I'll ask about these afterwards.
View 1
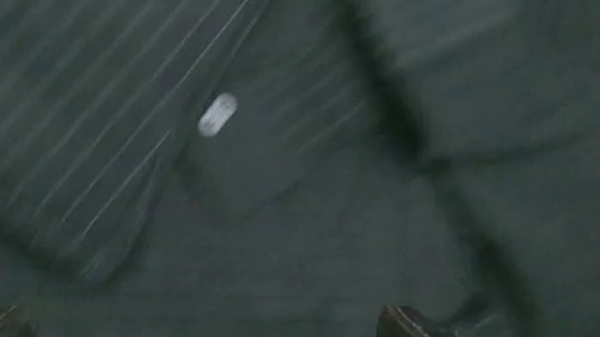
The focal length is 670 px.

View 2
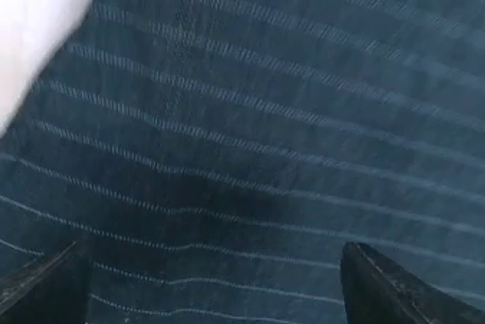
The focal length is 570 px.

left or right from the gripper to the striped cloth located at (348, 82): right
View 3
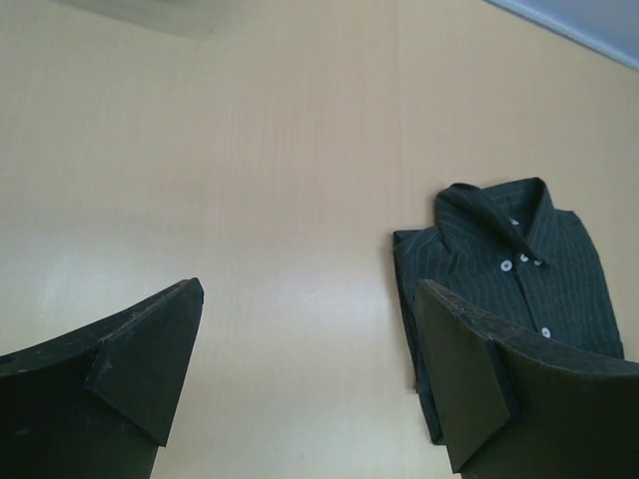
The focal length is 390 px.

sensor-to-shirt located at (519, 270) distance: 0.418 meters
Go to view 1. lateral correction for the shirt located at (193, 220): 0.012 meters left
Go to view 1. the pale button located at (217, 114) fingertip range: 0.197 meters
